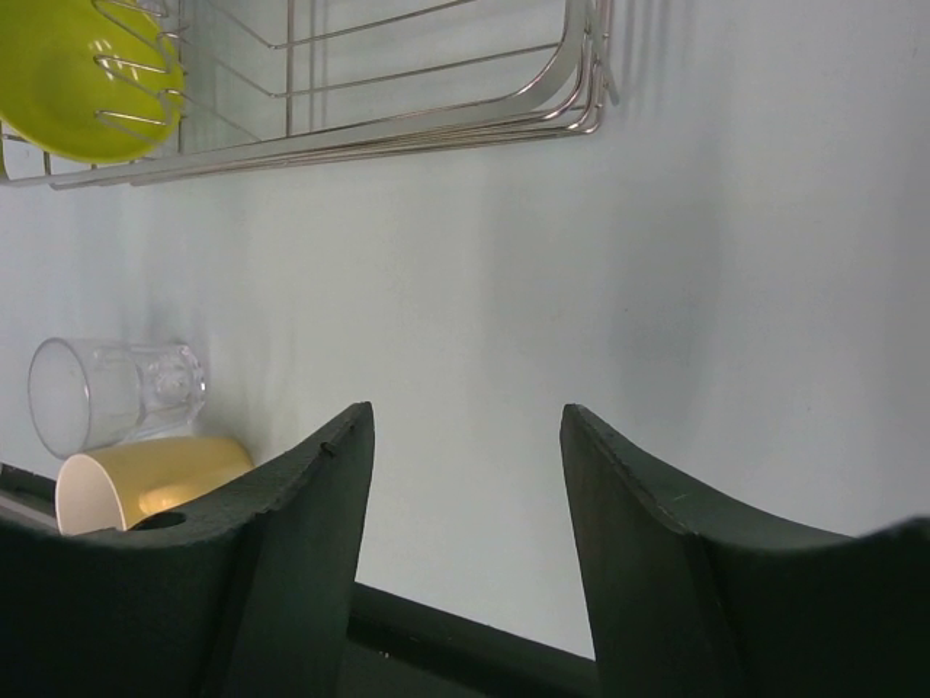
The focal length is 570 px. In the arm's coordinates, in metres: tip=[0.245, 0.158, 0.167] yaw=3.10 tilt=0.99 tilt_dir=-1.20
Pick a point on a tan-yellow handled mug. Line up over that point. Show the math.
Tan-yellow handled mug: pixel (144, 482)
Where the gripper would land: (627, 382)
Offset right in the image: about -0.267 m
Offset up in the image: about -0.064 m
Image right, in the arm's axes = (cos(yaw), sin(yaw)) = (cos(3.10), sin(3.10)) = (-0.999, 0.042)
Image up, in the arm's axes = (-sin(yaw), cos(yaw)) = (-0.042, -0.999)
Move = offset right * image right + offset up * image up = -0.267 * (-0.999, 0.042) + (-0.064) * (-0.042, -0.999) = (0.269, 0.053) m
Target = tip + move = (0.245, 0.158) + (0.269, 0.053) = (0.514, 0.211) m
Length of the move = sqrt(0.269^2 + 0.053^2) = 0.274 m
Lined up already (within 0.02 m)? 0.274 >= 0.02, so no
